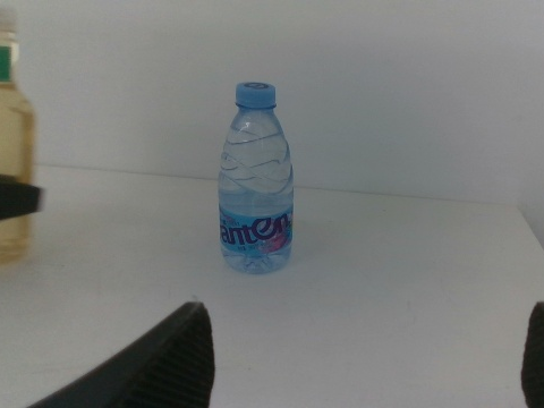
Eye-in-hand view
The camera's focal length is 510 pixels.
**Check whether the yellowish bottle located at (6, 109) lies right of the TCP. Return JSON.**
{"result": false}

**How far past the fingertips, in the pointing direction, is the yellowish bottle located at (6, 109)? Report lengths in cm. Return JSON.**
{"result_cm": 30.7}

